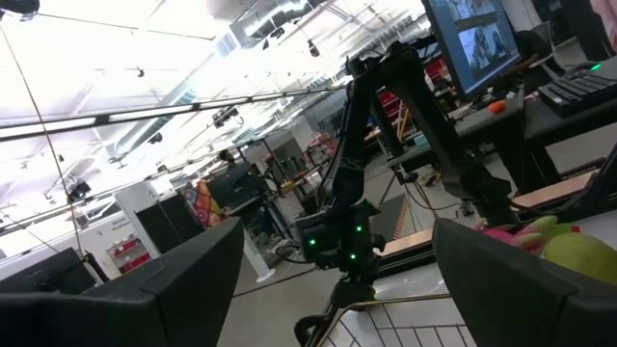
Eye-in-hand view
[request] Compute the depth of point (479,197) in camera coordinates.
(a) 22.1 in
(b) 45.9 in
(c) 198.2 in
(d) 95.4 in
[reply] a
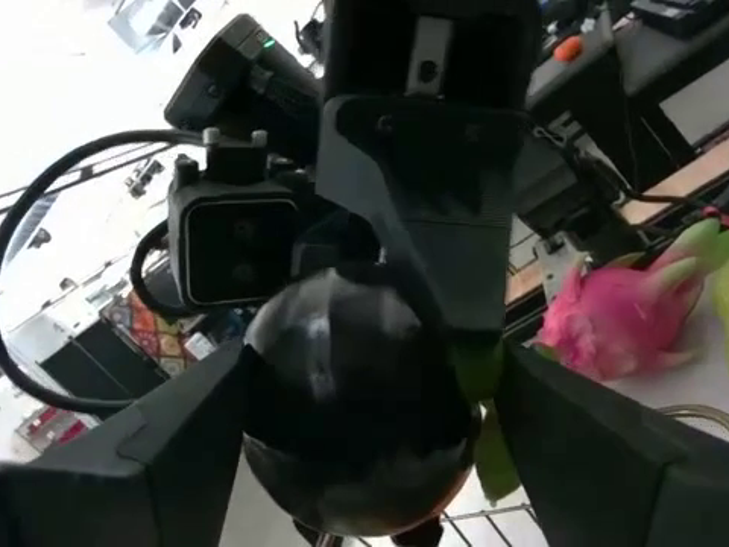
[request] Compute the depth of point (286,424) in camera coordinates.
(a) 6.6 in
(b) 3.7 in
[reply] b
